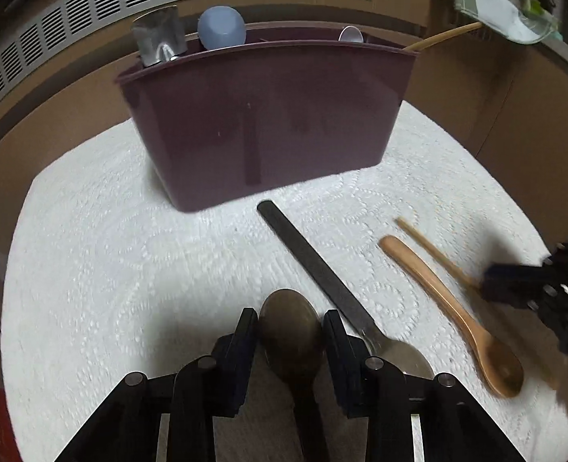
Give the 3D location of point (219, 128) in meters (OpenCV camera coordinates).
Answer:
(-0.035, -0.056, 0.124)

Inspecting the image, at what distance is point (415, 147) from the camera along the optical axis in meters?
0.22

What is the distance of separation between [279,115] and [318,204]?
0.07 meters

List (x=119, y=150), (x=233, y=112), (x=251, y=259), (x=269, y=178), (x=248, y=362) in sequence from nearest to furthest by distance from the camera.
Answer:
(x=248, y=362), (x=233, y=112), (x=251, y=259), (x=269, y=178), (x=119, y=150)

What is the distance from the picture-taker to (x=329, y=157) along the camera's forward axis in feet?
0.57

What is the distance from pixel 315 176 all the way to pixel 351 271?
7.9 cm

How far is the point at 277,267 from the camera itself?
0.14 metres

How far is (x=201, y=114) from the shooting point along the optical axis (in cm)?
11.3

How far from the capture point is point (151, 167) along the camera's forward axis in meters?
0.20

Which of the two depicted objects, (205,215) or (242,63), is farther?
(205,215)

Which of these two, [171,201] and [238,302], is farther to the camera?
[171,201]

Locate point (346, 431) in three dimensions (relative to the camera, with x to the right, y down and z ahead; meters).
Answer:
(0.030, 0.095, 0.088)

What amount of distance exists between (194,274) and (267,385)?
0.07 meters

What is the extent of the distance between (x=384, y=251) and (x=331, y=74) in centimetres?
11.2

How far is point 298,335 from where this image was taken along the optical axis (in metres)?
0.11

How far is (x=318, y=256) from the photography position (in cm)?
14.4

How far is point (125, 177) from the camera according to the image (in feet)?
0.64
